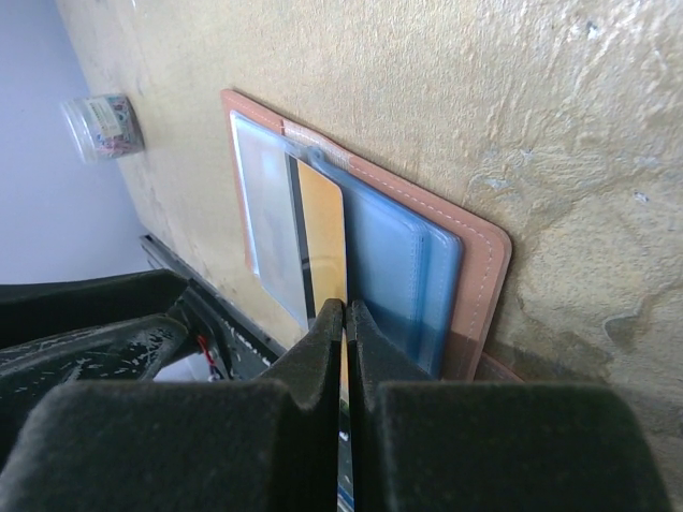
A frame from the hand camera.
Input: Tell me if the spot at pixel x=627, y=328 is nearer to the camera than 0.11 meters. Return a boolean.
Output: true
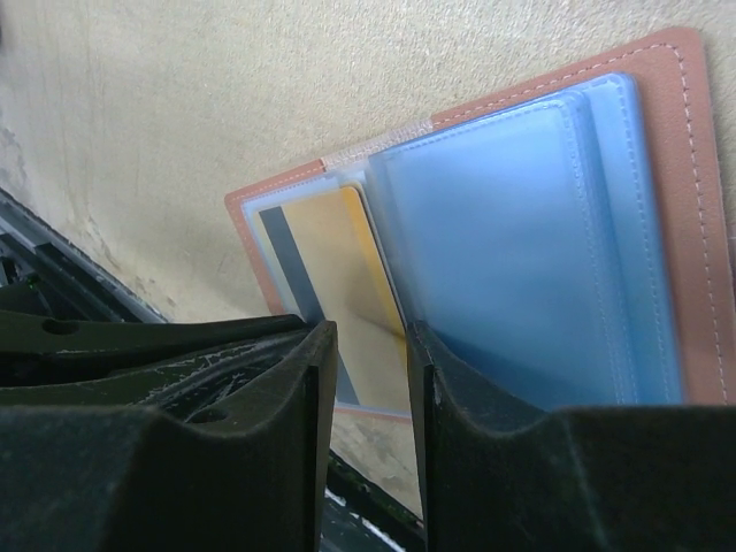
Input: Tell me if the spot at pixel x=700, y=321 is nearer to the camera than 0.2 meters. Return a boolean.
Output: true
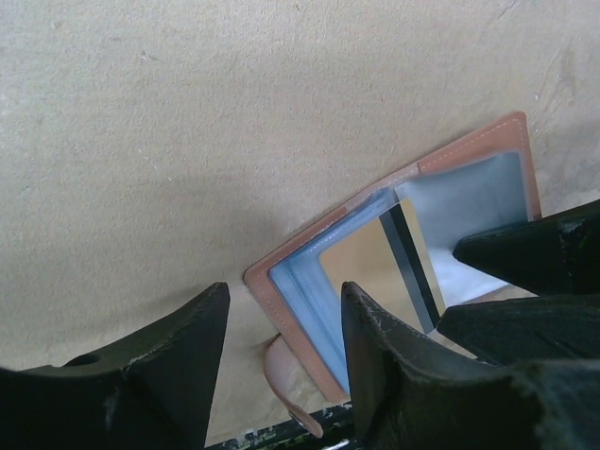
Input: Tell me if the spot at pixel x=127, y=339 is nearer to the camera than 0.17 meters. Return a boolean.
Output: true
